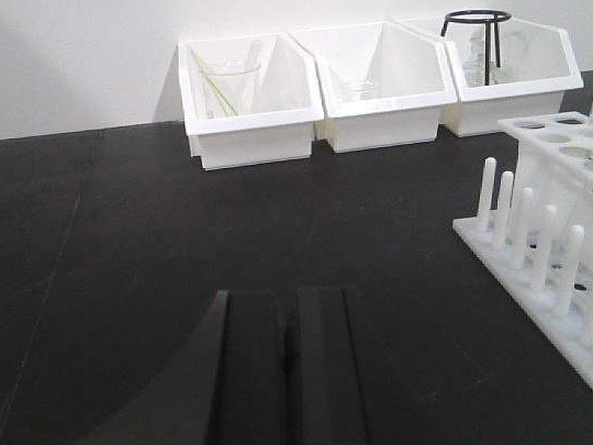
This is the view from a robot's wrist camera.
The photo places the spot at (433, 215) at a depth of 51.5 cm.
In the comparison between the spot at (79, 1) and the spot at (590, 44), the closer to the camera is the spot at (79, 1).
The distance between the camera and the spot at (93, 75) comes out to 75.9 cm.
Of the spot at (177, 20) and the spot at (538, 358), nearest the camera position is the spot at (538, 358).
